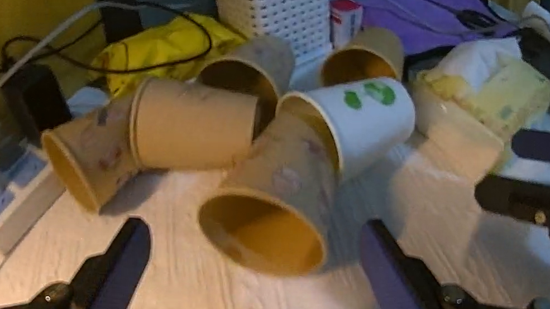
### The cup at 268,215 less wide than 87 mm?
yes

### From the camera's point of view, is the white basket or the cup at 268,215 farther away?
My answer is the white basket.

